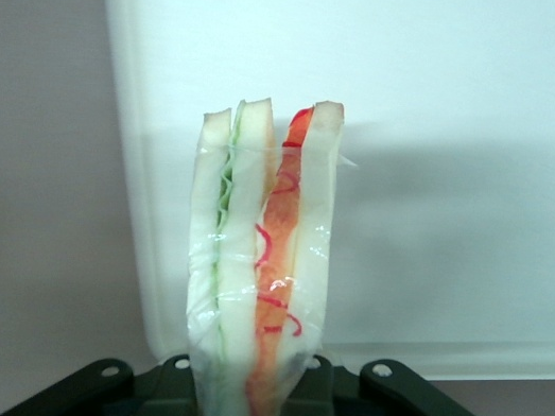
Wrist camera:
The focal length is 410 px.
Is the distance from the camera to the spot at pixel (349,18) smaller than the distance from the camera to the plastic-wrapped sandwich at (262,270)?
No
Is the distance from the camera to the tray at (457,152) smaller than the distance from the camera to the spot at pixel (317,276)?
No
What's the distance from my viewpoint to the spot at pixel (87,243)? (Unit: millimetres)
The spot at pixel (87,243) sits about 247 millimetres away.
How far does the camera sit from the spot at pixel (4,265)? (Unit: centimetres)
Its depth is about 25.4 centimetres.
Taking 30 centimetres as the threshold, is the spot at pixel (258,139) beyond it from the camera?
No
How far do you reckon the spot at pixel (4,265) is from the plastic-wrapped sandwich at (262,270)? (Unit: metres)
~0.217 metres
